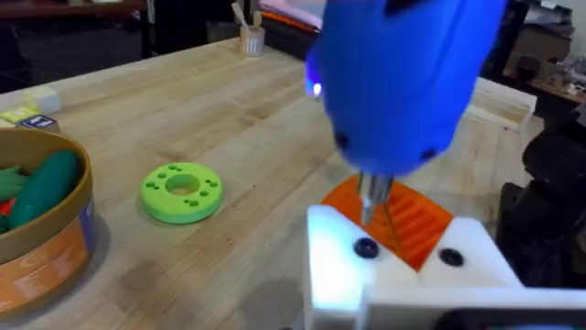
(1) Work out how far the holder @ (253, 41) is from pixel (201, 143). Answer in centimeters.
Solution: 40.3 centimeters
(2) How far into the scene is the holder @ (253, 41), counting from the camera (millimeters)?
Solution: 788 millimeters
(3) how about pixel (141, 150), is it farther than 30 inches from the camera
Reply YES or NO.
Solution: NO
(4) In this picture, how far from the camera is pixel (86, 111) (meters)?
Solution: 0.504 meters
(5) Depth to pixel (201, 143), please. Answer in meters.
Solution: 0.486 meters
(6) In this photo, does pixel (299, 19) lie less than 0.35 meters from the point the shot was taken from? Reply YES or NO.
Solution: NO
